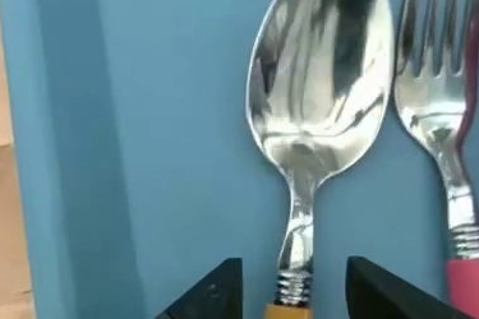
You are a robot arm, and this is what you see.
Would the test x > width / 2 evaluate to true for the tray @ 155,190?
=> No
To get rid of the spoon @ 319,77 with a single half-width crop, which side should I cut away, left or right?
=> Right
